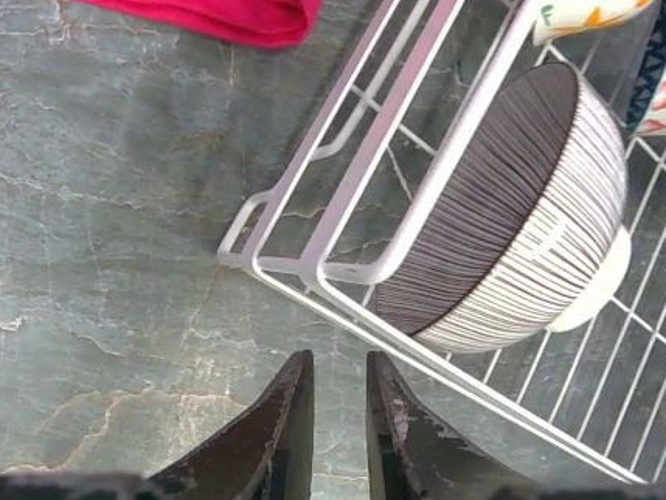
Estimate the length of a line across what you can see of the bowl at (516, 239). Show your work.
True size ≈ 8.8 cm
Edge pixels: (457, 351), (608, 110)
Size in the image = sqrt((608 - 457)^2 + (351 - 110)^2) = 284 px
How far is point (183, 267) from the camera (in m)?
0.264
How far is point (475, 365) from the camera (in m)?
0.347
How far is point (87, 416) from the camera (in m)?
0.250
